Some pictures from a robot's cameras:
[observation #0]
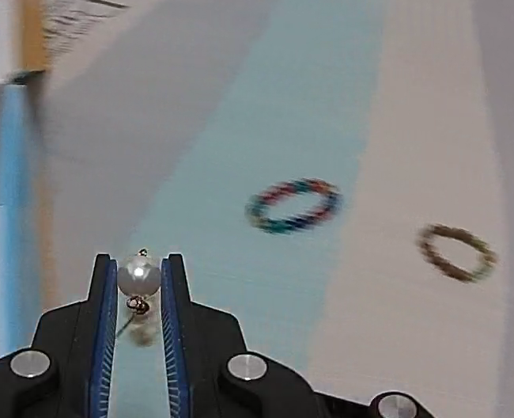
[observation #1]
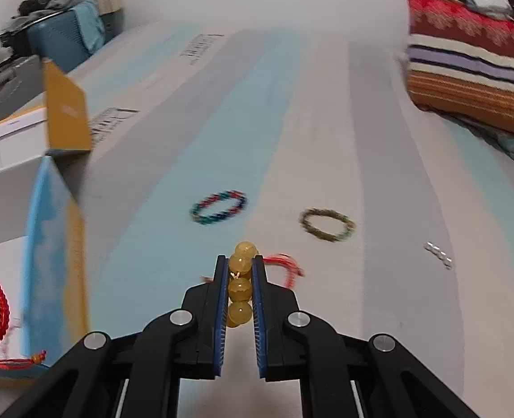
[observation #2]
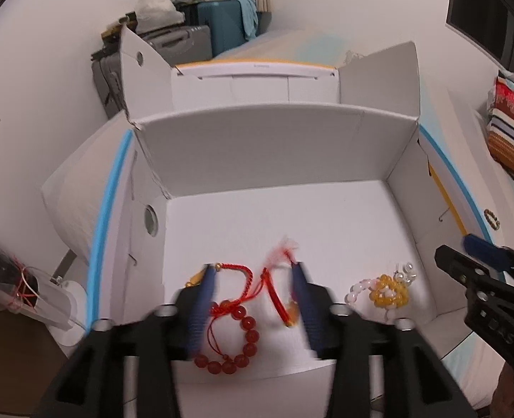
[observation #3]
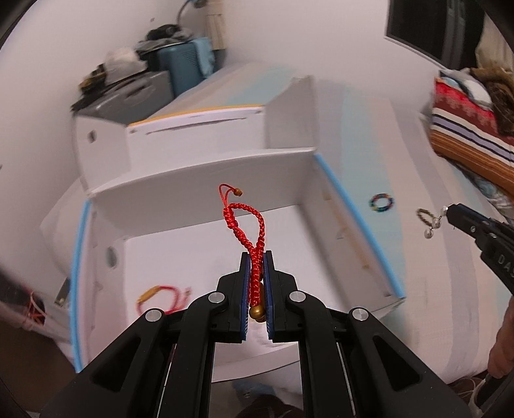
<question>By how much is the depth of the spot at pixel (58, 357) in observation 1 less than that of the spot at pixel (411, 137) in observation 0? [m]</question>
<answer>0.322</answer>
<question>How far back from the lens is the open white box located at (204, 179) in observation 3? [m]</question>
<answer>0.263</answer>
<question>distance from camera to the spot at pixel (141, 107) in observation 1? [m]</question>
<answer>0.581</answer>
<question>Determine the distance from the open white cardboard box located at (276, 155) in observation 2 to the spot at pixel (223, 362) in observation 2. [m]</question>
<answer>0.224</answer>
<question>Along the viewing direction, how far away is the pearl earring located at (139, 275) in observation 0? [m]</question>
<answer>0.126</answer>
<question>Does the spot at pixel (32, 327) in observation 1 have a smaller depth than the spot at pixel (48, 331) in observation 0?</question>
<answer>no</answer>
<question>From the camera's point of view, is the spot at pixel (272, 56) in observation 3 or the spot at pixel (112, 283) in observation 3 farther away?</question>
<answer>spot at pixel (272, 56) in observation 3</answer>
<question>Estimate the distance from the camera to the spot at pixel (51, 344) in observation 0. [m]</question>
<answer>0.081</answer>
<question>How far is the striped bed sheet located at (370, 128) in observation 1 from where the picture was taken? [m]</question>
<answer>0.553</answer>
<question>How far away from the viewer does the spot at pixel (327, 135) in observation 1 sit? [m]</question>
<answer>0.520</answer>
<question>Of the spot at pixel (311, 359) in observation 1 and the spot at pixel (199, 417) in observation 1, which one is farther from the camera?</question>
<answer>spot at pixel (199, 417) in observation 1</answer>
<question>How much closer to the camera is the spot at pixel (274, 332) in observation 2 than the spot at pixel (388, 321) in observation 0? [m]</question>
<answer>0.150</answer>
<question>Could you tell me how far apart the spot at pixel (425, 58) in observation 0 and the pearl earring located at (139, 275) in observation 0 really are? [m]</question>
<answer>0.565</answer>
